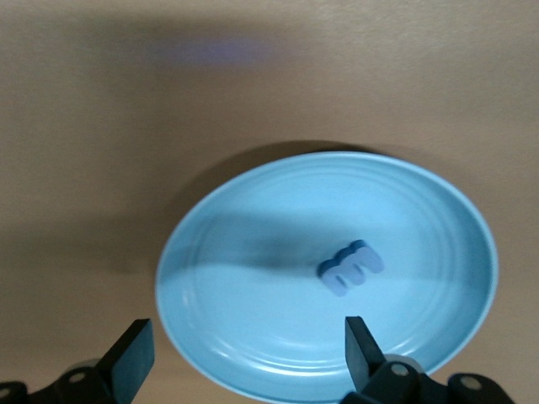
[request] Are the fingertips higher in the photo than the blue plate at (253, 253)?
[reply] No.
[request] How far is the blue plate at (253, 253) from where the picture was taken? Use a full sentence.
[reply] From the lens, the blue plate is about 197 millimetres away.
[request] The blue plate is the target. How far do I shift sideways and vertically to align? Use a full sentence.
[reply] Aiming the tool tip at the blue plate without moving forward requires 1 millimetre to the right and 25 millimetres up.
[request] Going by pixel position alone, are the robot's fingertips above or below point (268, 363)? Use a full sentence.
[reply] The robot's fingertips appear above point (268, 363) in the image.
